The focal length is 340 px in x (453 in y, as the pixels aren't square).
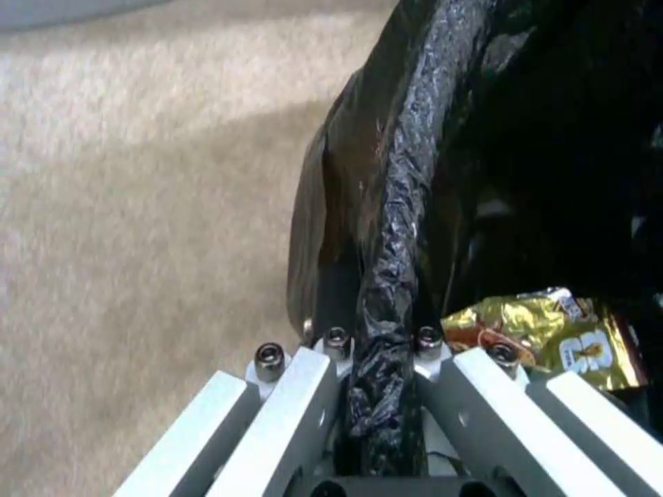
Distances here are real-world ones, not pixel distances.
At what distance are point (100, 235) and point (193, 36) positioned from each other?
22.9cm

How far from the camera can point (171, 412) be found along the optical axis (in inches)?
11.72

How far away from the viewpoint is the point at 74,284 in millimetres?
297

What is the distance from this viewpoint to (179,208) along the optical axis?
357mm

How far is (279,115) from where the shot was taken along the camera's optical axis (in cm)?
44.9

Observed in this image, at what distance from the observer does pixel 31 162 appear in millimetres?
313

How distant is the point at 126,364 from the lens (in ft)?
0.97

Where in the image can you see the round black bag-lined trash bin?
(396,208)

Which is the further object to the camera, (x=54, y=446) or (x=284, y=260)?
(x=284, y=260)

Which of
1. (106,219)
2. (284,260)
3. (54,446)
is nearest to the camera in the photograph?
(54,446)

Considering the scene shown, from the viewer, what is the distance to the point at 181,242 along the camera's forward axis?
0.35 m

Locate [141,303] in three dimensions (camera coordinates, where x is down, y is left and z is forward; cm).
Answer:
(3.6, 17.8, 31.4)

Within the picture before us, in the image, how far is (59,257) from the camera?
0.982 feet

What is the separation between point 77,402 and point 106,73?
26.0cm

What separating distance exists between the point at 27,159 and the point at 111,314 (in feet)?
0.45

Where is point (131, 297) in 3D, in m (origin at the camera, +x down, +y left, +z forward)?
(0.031, 0.187, 0.313)

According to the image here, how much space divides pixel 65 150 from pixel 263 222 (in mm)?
197

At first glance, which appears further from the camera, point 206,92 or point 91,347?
point 206,92
